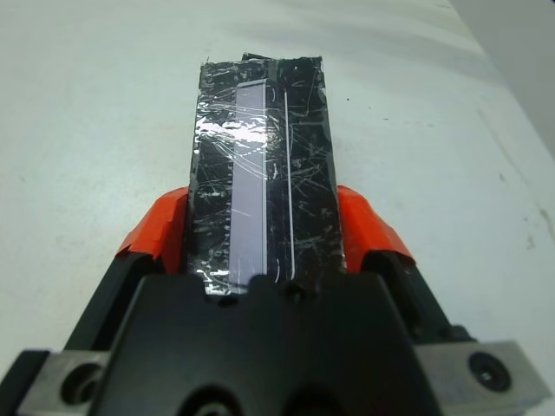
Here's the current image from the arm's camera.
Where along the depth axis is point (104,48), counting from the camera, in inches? The depth is 7 in.
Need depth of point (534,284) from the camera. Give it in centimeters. Roughly 14 cm.
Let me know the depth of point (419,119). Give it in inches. About 8 in.
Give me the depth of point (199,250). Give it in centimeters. The camera is 10 cm from point (199,250).
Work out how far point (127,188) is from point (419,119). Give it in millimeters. Just about 205 mm.
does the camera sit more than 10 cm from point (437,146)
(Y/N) Y
